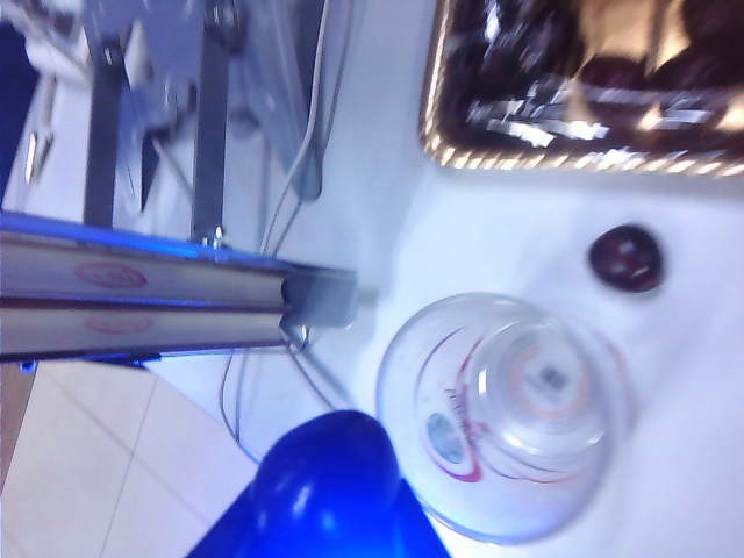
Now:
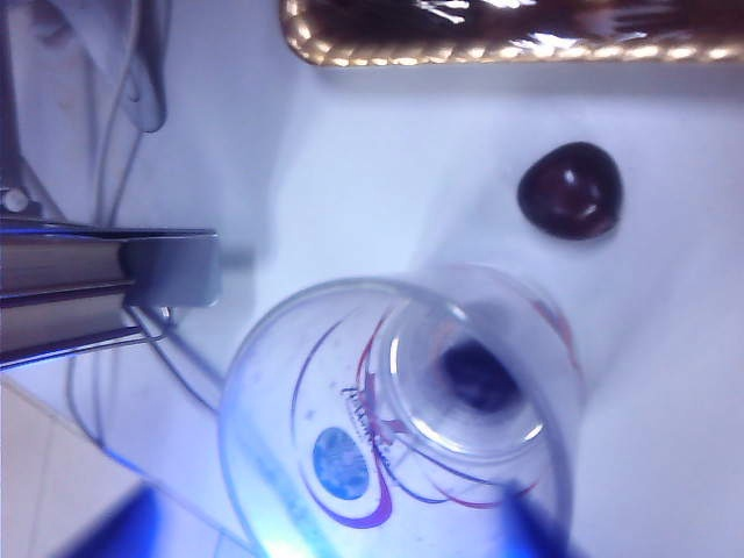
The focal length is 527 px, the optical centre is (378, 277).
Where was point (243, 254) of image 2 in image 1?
[371, 292]
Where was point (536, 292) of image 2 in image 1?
[597, 332]
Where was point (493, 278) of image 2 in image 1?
[564, 320]
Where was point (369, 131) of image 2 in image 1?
[474, 210]
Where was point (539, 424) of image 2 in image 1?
[597, 435]
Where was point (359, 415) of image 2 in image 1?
[457, 412]
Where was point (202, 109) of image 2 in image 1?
[350, 189]
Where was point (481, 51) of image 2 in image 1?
[560, 163]
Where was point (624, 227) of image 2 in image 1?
[665, 287]
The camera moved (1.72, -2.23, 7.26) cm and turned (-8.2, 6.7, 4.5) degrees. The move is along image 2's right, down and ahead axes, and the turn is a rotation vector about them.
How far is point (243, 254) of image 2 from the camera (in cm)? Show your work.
In image 1: (371, 292)
Lens distortion: small
Without the rotation = (371, 292) rotated by (8.2, -6.7, -4.5) degrees = (307, 219)
Disparity in x = 307 - 243 = 64 px
Pixels from centre = 307 - 378 = -71 px
Depth = (focal length * move right - pixels from centre * move ahead) / disparity = (527 * 1.72 - (-71) * 7.26) / 64 = (906.44 - (-515.46)) / 64 = 1421.9 / 64 = 22.2 cm
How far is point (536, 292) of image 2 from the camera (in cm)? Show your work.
In image 1: (597, 332)
Lens distortion: small
Without the rotation = (597, 332) rotated by (8.2, -6.7, -4.5) degrees = (528, 241)
Disparity in y = 241 - 292 = -51 px
Pixels from centre = 241 - 277 = -36 px
Depth = (focal length * move down - pixels from centre * move ahead) / disparity = (527 * (-2.23) - (-36) * 7.26) / (-51) = (-1175.21 - (-261.36)) / (-51) = -913.85 / (-51) = 17.9 cm
